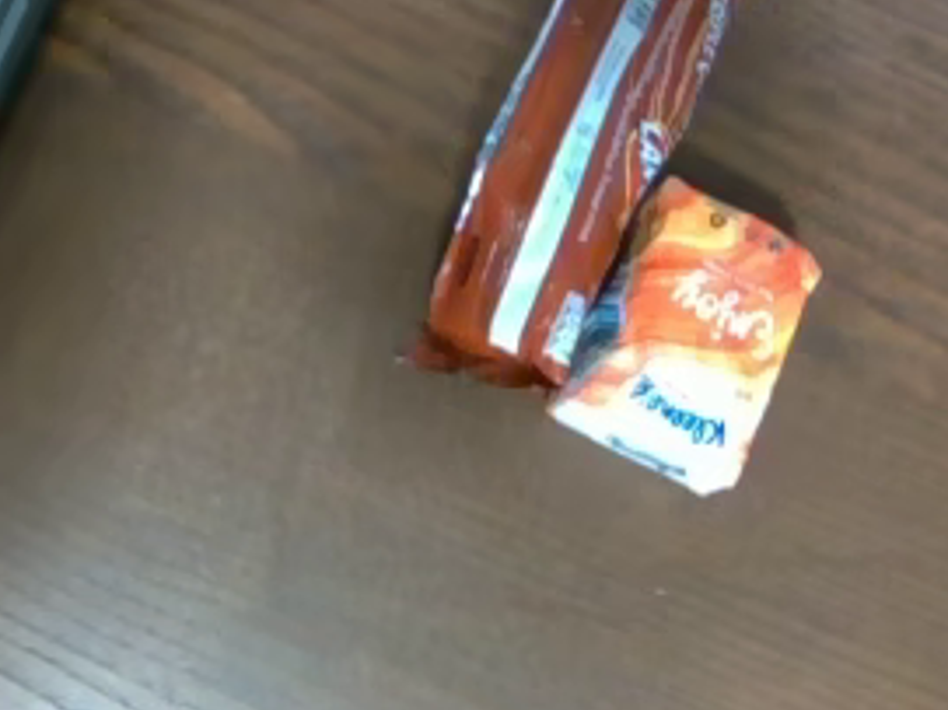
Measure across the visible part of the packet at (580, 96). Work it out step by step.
True size: about 4.7 cm
Edge pixels: (523, 68), (674, 142)
Size in the image = sqrt((674 - 523)^2 + (142 - 68)^2) = 168 px
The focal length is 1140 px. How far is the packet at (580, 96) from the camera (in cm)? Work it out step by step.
Distance from the camera = focal length * true size / size in the image = 1140 * 4.7 / 168 = 31.9 cm
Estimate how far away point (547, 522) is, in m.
0.334
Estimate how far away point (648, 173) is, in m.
0.317
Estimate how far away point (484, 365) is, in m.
0.322
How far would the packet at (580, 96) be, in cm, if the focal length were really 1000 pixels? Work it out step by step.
Distance from the camera = focal length * true size / size in the image = 1000 * 4.7 / 168 = 28.0 cm
